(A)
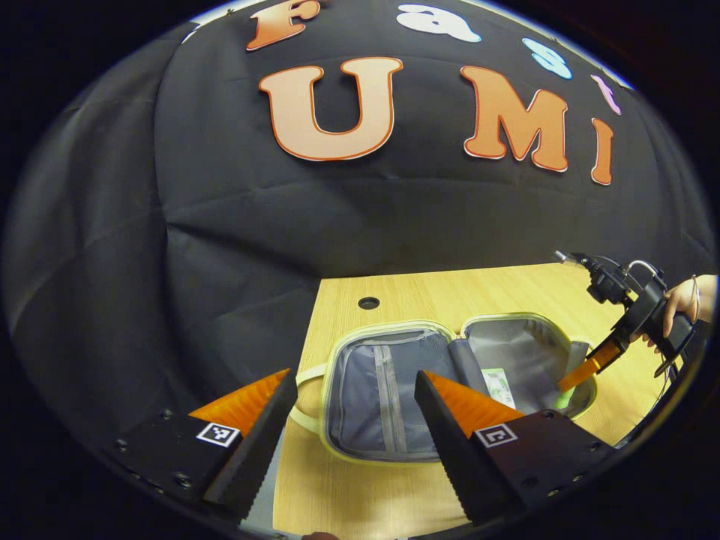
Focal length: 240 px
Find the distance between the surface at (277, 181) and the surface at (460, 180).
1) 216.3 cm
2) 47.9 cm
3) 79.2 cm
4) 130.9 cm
2
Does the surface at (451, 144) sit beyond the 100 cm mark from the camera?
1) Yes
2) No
2
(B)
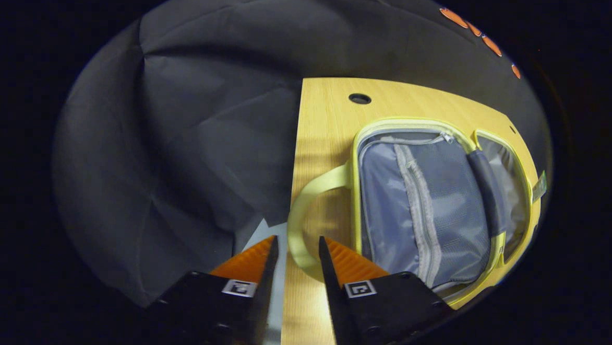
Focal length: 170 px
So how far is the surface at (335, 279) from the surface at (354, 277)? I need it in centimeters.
1.1 cm
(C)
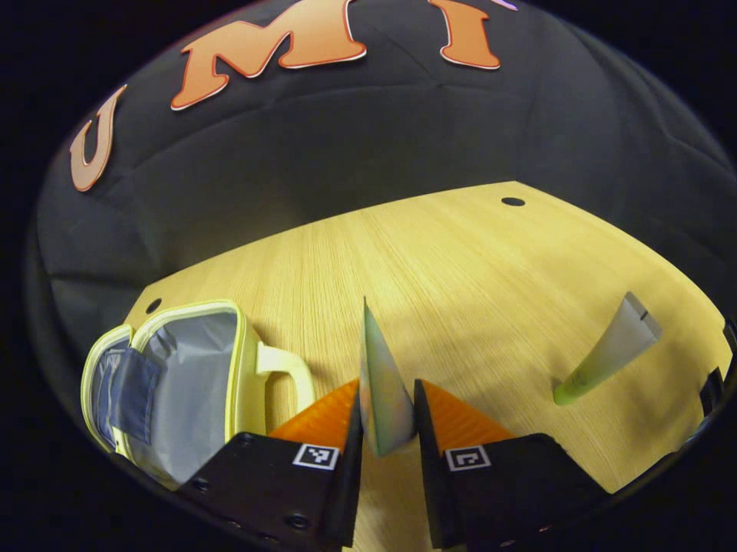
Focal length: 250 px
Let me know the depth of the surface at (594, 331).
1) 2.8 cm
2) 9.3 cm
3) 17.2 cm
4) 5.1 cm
3
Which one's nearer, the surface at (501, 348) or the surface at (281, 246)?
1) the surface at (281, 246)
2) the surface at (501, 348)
2
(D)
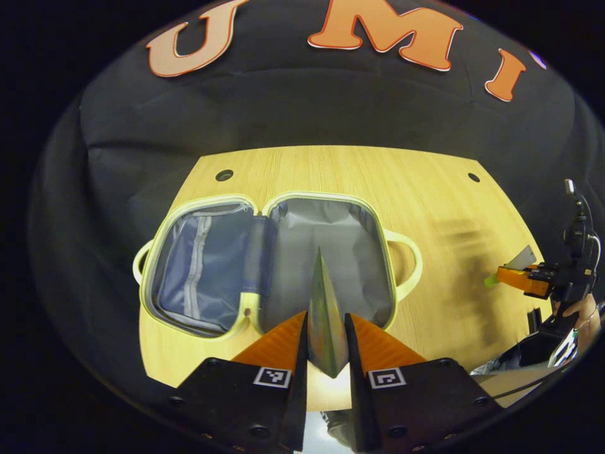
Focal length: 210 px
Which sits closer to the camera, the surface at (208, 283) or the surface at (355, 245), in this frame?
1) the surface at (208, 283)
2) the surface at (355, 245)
1
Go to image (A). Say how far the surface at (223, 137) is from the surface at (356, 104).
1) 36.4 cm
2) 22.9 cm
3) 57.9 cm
1
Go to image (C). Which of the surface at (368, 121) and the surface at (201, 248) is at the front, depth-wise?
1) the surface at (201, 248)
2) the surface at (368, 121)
2
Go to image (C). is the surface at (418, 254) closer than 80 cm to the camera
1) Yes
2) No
1
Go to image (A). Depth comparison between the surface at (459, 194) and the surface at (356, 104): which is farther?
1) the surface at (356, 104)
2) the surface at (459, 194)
2
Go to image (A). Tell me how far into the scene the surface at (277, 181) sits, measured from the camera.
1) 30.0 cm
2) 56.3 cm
2
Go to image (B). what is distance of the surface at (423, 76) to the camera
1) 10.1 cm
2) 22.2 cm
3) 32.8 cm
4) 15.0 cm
3
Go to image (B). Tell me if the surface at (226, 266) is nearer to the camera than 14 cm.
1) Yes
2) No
1
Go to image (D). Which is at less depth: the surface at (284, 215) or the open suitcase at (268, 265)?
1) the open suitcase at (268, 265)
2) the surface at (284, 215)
1
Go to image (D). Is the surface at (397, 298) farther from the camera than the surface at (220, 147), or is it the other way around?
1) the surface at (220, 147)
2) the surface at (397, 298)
1
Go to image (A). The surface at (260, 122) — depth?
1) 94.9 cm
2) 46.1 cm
2
